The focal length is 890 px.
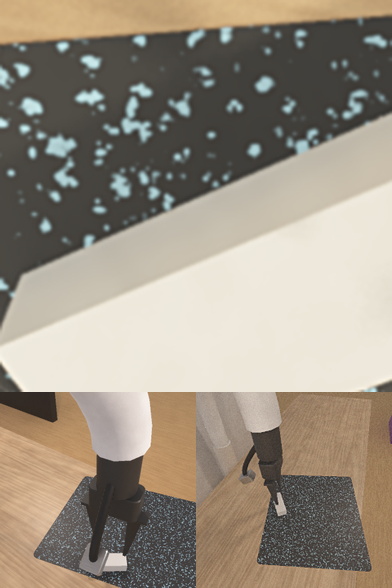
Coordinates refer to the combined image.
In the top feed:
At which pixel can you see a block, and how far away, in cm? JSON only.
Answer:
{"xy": [308, 280], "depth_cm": 12.1}

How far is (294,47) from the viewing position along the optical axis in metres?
0.127

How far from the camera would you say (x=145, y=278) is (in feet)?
0.407

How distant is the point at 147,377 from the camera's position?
0.424ft

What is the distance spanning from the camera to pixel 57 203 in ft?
0.459

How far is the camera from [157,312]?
0.407 feet
